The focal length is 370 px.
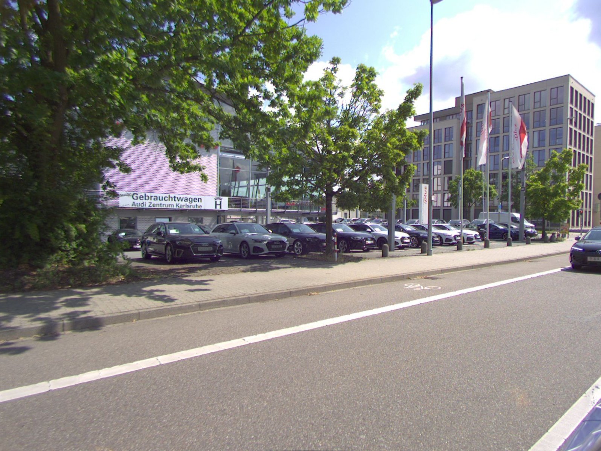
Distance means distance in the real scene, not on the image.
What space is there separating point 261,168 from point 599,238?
1218 cm

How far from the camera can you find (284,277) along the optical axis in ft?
30.3

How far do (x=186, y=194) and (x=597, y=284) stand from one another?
24690mm

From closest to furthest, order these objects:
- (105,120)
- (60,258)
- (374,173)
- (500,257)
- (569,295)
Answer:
(105,120)
(569,295)
(60,258)
(374,173)
(500,257)

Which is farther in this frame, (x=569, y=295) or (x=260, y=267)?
(x=260, y=267)

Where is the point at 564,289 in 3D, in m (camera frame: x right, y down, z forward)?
(6.12, 1.42, 8.55)

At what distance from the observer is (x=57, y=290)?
701 centimetres

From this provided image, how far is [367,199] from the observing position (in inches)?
497

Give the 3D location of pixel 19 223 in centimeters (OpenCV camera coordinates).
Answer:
(-573, -5, 772)

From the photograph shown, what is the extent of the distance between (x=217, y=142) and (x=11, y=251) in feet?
22.9

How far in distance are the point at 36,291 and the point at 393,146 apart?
11188 mm

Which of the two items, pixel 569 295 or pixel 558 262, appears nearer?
pixel 569 295

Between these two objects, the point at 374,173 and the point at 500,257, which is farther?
the point at 500,257

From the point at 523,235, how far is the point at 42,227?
30356 mm

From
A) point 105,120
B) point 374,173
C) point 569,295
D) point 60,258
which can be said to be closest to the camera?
point 105,120

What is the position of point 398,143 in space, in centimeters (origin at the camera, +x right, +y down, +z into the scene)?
(345, -276, 1297)

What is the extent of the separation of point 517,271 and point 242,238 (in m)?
9.50

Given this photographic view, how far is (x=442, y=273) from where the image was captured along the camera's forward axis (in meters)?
11.1

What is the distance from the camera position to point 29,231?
749 centimetres

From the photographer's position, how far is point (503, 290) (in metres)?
8.35

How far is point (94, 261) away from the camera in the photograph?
28.3ft

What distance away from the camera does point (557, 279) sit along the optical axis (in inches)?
394

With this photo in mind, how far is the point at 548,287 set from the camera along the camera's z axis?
8.72 meters
